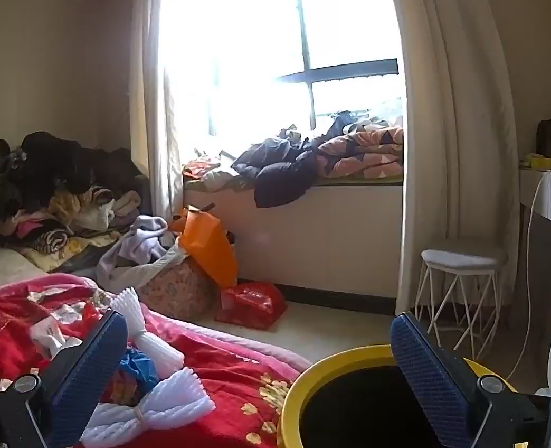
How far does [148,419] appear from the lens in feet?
0.868

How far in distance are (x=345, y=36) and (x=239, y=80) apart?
0.967 m

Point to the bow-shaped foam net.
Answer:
(151,407)

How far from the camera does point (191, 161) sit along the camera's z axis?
7.219 ft

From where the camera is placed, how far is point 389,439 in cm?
32.8

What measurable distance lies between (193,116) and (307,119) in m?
0.858

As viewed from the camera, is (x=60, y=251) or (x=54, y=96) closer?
(x=60, y=251)

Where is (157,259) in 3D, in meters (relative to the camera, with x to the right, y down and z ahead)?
(-0.600, 0.181, 1.562)

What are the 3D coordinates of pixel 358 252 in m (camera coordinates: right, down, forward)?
(0.414, 0.143, 1.585)

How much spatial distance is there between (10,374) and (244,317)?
1340mm

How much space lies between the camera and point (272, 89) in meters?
2.421

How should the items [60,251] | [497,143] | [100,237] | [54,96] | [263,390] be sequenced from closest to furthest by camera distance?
[263,390] < [497,143] < [60,251] < [100,237] < [54,96]

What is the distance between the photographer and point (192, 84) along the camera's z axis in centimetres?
231.4

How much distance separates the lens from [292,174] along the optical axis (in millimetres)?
1605

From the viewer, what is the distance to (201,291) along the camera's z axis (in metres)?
1.682

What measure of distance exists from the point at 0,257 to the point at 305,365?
1.599m

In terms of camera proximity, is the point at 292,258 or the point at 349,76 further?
the point at 349,76

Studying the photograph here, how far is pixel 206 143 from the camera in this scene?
2383 mm
